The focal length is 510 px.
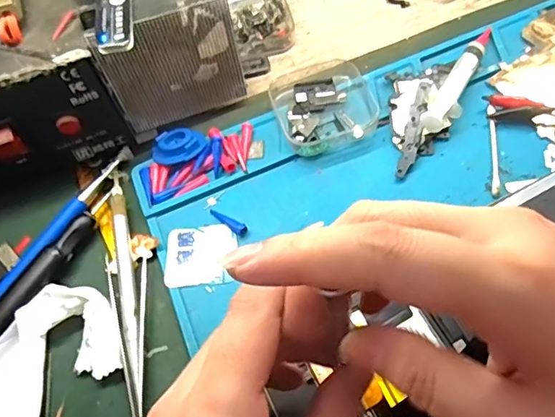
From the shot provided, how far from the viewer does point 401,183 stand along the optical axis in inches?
12.04

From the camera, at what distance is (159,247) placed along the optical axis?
304 mm

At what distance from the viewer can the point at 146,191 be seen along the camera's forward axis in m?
0.322

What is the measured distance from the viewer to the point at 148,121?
338mm

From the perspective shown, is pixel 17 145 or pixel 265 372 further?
pixel 17 145

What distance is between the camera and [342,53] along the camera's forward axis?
37.6cm

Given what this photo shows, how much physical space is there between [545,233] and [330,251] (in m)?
0.066

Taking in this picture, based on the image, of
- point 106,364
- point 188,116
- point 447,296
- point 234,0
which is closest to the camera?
point 447,296

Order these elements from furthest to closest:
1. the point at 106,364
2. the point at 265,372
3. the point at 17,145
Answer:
the point at 17,145 > the point at 106,364 > the point at 265,372

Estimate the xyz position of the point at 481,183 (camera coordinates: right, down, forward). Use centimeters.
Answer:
(12.5, -1.5, 30.0)

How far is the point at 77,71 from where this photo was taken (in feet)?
0.918

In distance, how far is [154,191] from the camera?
322mm

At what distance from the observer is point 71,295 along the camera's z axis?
0.938 ft

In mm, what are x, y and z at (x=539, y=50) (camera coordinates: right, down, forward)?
(182, -110, 334)

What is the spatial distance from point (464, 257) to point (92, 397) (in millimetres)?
214

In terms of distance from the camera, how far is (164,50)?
298mm

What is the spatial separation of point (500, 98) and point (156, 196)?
0.747 ft

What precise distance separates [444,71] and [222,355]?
0.258m

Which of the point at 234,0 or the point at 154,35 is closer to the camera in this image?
the point at 154,35

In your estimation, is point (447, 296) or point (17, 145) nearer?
point (447, 296)

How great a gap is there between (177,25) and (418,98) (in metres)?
0.155

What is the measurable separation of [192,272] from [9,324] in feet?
0.317

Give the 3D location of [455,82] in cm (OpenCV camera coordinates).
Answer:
(11.7, -8.3, 32.2)
